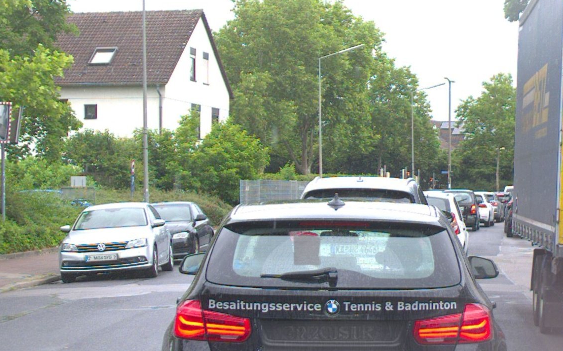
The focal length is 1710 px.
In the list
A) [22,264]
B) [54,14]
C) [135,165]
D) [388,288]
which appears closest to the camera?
[388,288]

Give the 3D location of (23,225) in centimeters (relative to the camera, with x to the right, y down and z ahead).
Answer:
(-579, 113, 3855)

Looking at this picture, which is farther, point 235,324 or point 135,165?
point 135,165

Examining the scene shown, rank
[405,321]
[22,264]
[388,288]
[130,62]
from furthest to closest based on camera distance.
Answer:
[130,62] → [22,264] → [388,288] → [405,321]

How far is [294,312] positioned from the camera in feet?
26.2

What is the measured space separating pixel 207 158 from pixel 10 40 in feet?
86.2

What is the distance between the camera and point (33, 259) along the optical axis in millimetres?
37291

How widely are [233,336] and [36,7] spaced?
33.3 meters

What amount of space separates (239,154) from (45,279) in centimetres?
4234

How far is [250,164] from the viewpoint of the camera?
73726 millimetres

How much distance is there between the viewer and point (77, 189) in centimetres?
5542

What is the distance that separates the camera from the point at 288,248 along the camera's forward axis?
9.77 m

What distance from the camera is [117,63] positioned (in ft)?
261

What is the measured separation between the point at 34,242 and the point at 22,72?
432 centimetres

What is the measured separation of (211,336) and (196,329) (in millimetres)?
99

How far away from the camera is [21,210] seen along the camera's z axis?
45946 mm

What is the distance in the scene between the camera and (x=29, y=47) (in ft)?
158

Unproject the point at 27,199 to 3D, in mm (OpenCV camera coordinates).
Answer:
(-6859, 643, 46374)

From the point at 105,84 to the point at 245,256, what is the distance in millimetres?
71078

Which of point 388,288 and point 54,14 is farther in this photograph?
point 54,14

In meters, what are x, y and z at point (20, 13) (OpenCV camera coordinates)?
(-7.17, -4.43, 47.48)

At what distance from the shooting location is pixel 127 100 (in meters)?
78.5
